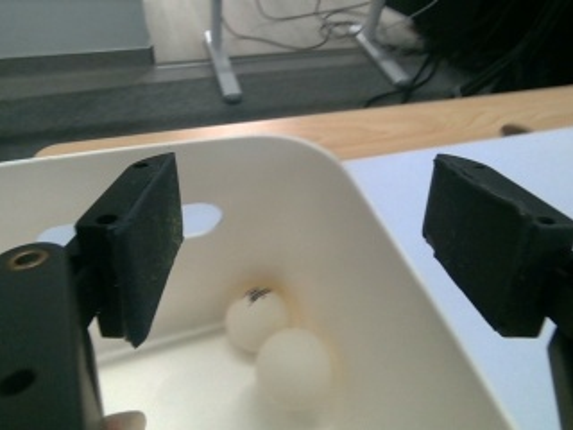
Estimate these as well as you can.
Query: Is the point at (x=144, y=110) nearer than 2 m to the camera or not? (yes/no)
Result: yes
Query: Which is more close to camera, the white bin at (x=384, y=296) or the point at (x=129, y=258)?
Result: the point at (x=129, y=258)
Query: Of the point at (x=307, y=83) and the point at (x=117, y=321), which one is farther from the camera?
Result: the point at (x=307, y=83)
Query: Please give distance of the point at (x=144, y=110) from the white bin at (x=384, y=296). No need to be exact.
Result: ~1.52 m
